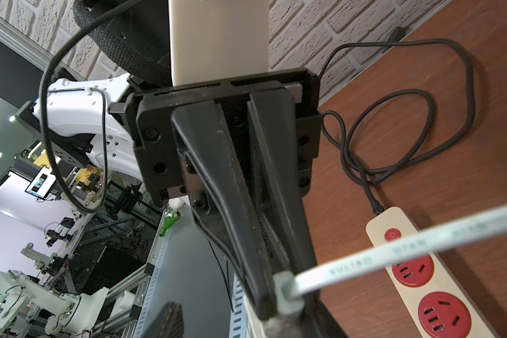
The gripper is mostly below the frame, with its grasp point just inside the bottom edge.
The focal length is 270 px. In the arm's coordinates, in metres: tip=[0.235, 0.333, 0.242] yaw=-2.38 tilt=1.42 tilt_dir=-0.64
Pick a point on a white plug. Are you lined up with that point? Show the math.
White plug: pixel (277, 336)
Going straight down, the gripper lands at: (261, 324)
Gap right in the image ≈ 0.006 m
Gap up in the image ≈ -0.006 m
Image right, in the arm's axes = (cos(yaw), sin(yaw)) = (cos(-2.38), sin(-2.38)) = (-0.724, -0.690)
Image up, in the arm's axes = (-sin(yaw), cos(yaw)) = (0.690, -0.724)
Move = gap right · image right + gap up · image up = 0.006 · (-0.724, -0.690) + (-0.006) · (0.690, -0.724) = (-0.008, 0.000) m
Goal = tip + move = (0.235, 0.333) + (-0.008, 0.000) = (0.227, 0.333) m
Distance to move = √((-0.008)² + 0.000²) = 0.008 m
Lined up (within 0.02 m)? 0.008 < 0.02, so yes
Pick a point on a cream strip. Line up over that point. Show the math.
Cream strip: pixel (411, 303)
Going straight down, the gripper lands at: (261, 324)
Gap right in the image ≈ -0.006 m (as if seen from straight overhead; perspective puts the point's pixel right of the landing spot)
Gap up in the image ≈ 0.072 m
Image right, in the arm's axes = (cos(yaw), sin(yaw)) = (cos(-2.38), sin(-2.38)) = (-0.724, -0.690)
Image up, in the arm's axes = (-sin(yaw), cos(yaw)) = (0.690, -0.724)
Move = gap right · image right + gap up · image up = -0.006 · (-0.724, -0.690) + 0.072 · (0.690, -0.724) = (0.054, -0.048) m
Goal = tip + move = (0.235, 0.333) + (0.054, -0.048) = (0.289, 0.285) m
Distance to move = √(0.054² + (-0.048)²) = 0.072 m
Lined up already (within 0.02 m)? 0.072 ≥ 0.02, so no
